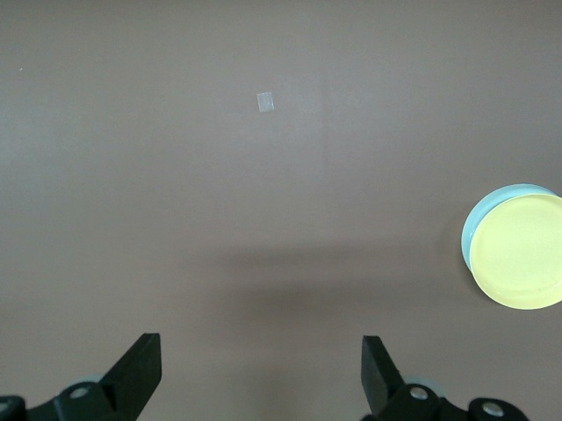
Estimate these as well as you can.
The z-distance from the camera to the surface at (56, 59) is 558 mm.
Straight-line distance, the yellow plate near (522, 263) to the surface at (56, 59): 837 mm.
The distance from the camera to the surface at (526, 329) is 576 mm.
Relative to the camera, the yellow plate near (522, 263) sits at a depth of 550 mm.
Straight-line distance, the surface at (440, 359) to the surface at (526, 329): 152 mm.
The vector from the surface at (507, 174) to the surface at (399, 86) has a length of 226 mm.
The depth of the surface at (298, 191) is 567 mm.
